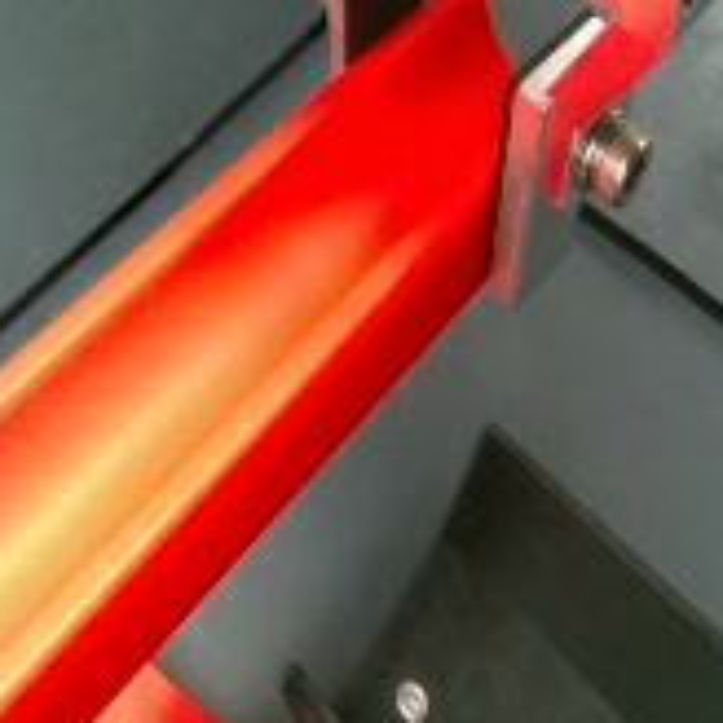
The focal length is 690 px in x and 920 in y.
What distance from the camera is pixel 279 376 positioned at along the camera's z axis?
117 millimetres

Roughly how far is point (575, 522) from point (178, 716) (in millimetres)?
140

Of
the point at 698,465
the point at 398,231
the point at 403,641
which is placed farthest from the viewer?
the point at 698,465

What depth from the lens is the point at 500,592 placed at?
0.264m

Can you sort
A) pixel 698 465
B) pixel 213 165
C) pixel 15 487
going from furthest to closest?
pixel 213 165, pixel 698 465, pixel 15 487

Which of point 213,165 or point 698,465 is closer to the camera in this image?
point 698,465

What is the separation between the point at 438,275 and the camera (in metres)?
0.130

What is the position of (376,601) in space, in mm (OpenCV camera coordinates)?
(6, 70, 273)

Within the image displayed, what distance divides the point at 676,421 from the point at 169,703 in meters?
0.221

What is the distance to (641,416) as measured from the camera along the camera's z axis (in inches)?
11.76

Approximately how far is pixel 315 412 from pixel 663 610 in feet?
0.544

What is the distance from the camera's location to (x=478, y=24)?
0.499 ft

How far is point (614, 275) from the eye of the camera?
1.083 feet

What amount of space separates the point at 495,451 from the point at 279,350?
0.502 ft

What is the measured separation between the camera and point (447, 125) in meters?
0.143

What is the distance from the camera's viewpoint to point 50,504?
0.113 m

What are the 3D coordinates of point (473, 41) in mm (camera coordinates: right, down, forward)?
(25, -54, 151)

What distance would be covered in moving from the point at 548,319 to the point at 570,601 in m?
0.109

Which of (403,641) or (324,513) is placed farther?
(324,513)

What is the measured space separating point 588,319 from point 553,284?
0.85 inches

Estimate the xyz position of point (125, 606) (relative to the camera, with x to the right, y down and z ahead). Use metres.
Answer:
(-0.036, 0.028, 0.110)

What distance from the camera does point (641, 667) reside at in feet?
0.781

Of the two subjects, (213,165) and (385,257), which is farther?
(213,165)
